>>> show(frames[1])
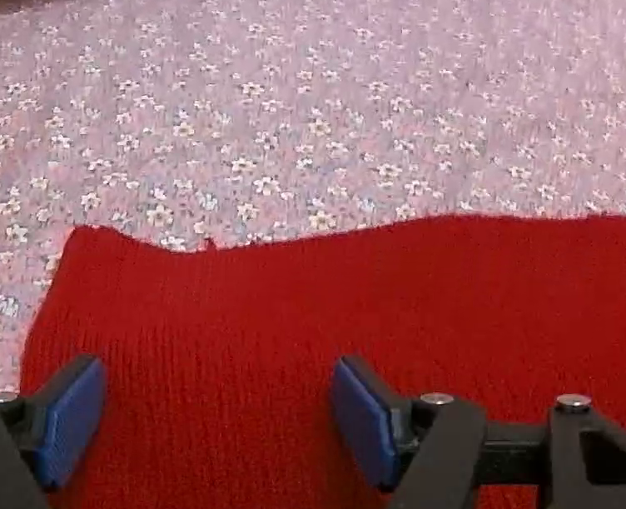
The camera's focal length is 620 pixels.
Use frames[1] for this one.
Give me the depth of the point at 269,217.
27.1 cm
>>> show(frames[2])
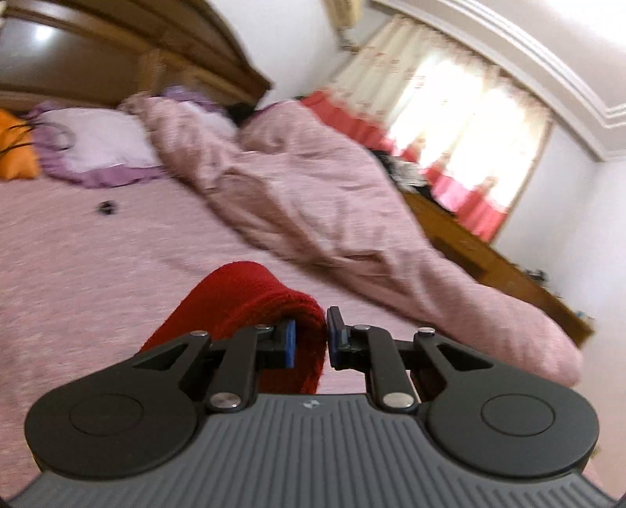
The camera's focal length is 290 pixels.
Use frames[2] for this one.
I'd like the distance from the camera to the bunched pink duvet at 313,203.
71.3 cm
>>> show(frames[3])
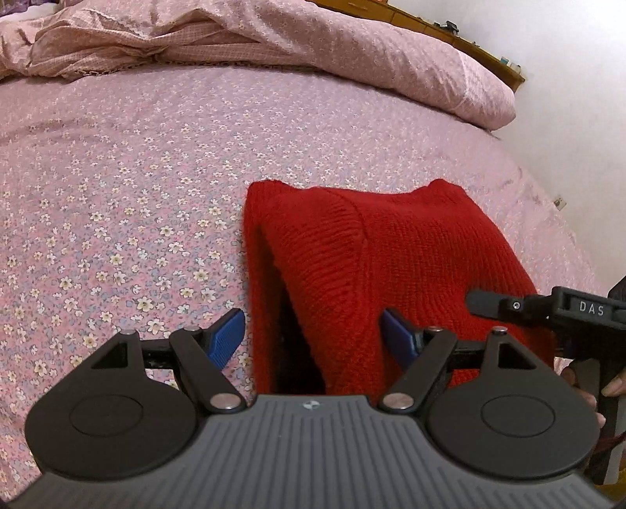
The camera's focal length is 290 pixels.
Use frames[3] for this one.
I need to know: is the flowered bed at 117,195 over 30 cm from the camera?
no
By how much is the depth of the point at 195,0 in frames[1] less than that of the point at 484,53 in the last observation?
107.7 cm
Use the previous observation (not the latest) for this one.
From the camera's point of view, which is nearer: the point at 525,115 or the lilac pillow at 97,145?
the lilac pillow at 97,145
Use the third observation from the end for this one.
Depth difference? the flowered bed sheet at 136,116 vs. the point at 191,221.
5.1 cm
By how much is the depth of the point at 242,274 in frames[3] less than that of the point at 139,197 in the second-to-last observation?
31.9 cm
